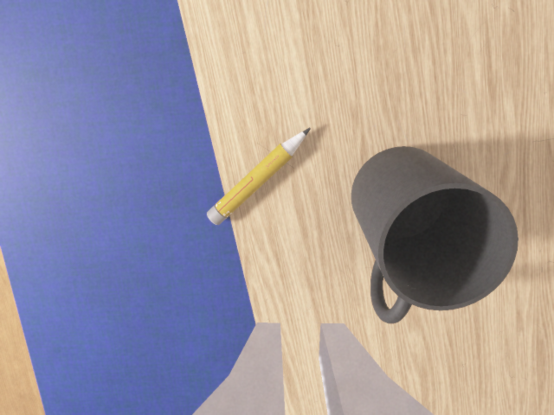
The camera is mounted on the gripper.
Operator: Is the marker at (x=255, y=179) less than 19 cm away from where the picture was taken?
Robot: nope
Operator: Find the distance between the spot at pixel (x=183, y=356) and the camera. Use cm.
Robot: 42
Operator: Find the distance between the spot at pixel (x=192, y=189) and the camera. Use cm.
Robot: 37
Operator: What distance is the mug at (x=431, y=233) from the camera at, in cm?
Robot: 36
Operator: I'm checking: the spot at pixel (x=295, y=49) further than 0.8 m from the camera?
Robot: nope
